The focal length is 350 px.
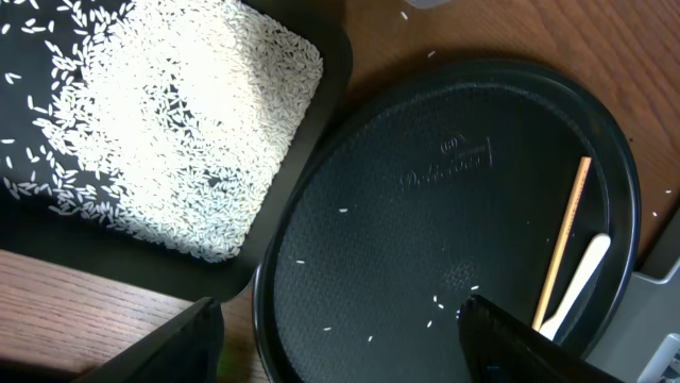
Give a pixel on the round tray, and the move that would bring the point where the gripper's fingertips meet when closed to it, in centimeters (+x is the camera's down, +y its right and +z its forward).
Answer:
(426, 234), offset (0.1, 7.0, 19.1)

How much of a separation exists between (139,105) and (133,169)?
4.0cm

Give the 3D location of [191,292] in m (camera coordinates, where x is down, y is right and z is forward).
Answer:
(0.063, -0.096, 0.217)

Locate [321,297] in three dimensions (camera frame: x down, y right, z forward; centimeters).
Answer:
(8.4, -1.7, 27.6)

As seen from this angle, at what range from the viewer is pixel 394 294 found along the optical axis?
294mm

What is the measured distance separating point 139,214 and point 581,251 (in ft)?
1.278

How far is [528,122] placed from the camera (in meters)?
0.284

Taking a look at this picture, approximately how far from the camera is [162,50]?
0.669 feet

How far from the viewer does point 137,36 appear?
0.199 meters

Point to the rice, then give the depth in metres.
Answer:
(182, 117), 0.215 metres

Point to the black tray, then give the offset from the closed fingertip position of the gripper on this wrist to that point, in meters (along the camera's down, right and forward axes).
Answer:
[330, 73], offset (-0.113, -0.007, 0.137)

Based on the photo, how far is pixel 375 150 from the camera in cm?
25.5

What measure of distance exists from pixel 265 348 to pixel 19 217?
0.602 ft

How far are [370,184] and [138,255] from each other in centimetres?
16.3

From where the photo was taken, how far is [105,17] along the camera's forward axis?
19.3 cm

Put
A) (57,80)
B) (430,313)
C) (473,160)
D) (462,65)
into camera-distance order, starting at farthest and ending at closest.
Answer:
(430,313) > (473,160) > (462,65) > (57,80)

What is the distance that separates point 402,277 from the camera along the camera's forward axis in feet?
0.955

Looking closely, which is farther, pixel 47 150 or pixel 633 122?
pixel 633 122

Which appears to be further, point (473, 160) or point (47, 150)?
point (473, 160)

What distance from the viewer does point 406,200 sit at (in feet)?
0.898
